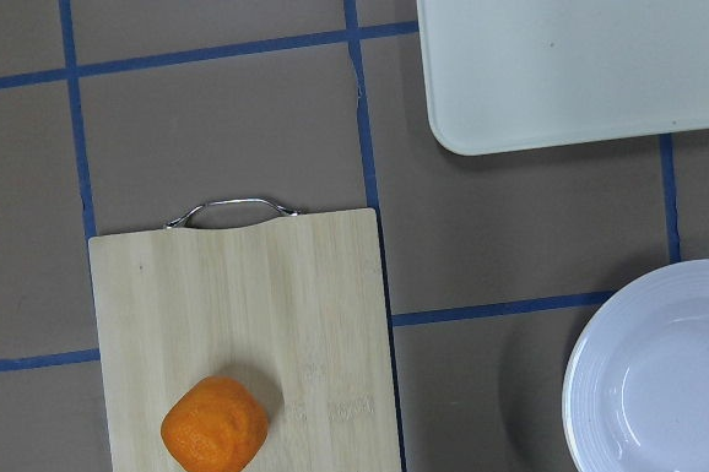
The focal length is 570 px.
How far off is the plate seen at <656, 373> from whoever took this picture?
[A] 985 mm [B] 463 mm
[B]

Judging by the image, how wide do you think the orange seen at <215, 429> is?
[A] 36 mm [B] 18 mm [C] 141 mm [D] 71 mm
[D]

Find the distance between the plate seen at <656, 373> and the orange seen at <215, 429>.
[A] 111 mm [B] 198 mm [C] 353 mm [D] 629 mm
[C]

